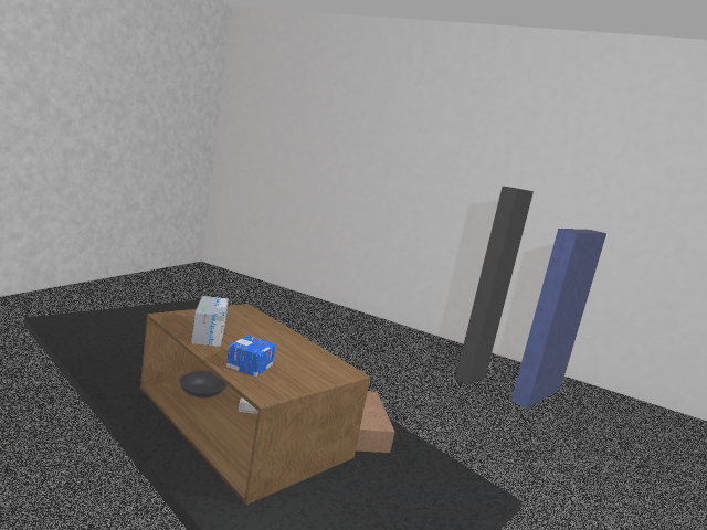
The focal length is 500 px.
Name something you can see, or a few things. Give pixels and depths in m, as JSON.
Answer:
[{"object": "box", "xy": [251, 356], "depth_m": 1.010}, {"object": "bowl", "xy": [202, 384], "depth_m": 1.326}]

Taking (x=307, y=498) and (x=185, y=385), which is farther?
(x=185, y=385)

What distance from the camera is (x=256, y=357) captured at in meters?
1.006

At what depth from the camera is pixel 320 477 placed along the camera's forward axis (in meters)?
1.062

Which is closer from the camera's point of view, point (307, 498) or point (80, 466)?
point (307, 498)

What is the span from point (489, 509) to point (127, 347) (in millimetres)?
1090

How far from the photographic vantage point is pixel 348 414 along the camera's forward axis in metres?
1.089

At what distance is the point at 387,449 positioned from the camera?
3.911 feet

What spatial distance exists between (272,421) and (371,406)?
409 millimetres

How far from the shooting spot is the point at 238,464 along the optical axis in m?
1.043

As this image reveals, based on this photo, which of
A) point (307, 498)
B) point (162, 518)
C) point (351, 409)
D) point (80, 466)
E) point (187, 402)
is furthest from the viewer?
point (80, 466)

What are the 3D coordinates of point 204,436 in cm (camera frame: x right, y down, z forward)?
(-33.3, 38.5, 111.5)

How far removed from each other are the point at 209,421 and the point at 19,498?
1.117m

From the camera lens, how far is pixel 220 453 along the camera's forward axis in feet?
3.503

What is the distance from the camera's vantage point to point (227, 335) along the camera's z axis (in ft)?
3.919

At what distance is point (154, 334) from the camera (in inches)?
49.26

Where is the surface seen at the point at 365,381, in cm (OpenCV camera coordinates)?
(2.6, 25.7, 109.7)

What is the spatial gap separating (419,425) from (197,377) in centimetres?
171.6
